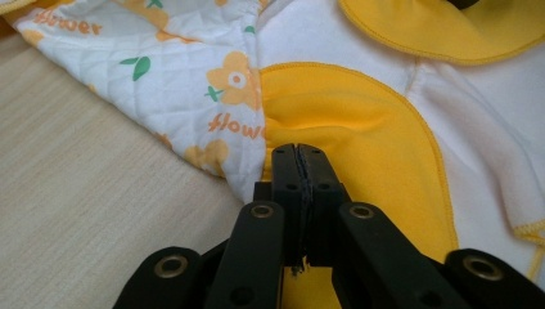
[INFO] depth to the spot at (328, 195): 76 millimetres
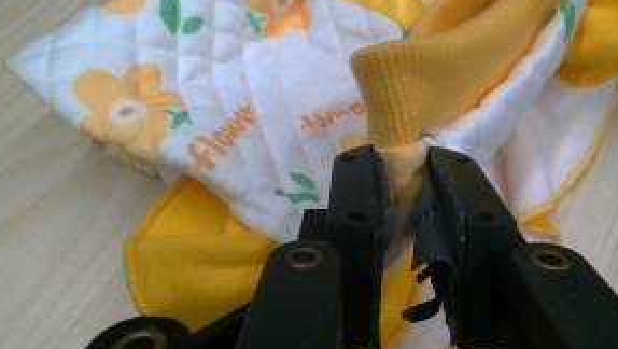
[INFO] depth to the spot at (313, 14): 161 millimetres
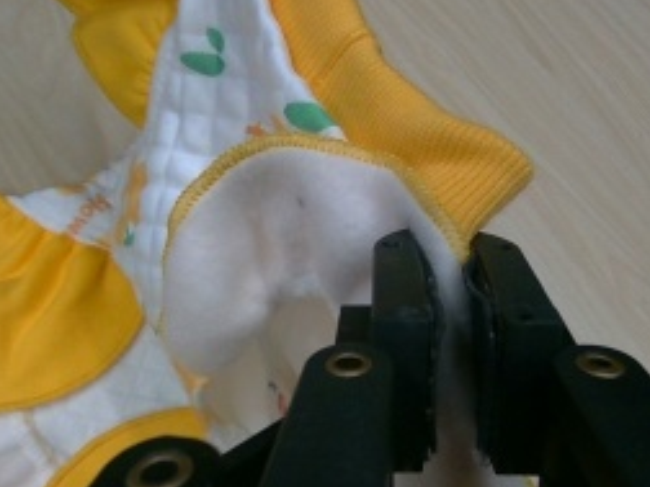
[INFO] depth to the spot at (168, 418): 224 millimetres
